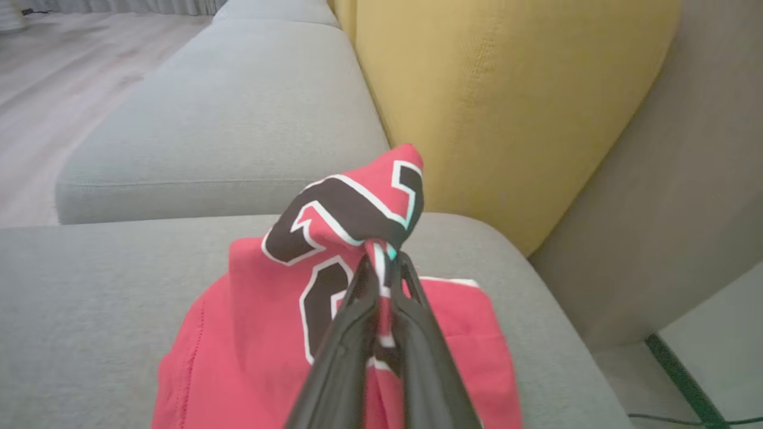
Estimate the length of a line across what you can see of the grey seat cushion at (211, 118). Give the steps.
Real size ≈ 50.5 cm
Endpoints: (100, 124), (375, 110)
Size in the image = √((375 − 100)² + (124 − 110)²) = 275 px
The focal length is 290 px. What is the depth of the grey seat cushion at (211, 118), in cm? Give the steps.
Depth = focal length × real size / size in the image = 290 × 50.5 / 275 = 53.3 cm
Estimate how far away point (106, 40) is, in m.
1.907
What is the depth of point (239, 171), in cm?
44.9
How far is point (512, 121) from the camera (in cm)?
39.8
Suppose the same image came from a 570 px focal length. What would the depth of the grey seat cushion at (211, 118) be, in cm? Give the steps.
Depth = focal length × real size / size in the image = 570 × 50.5 / 275 = 104.7 cm
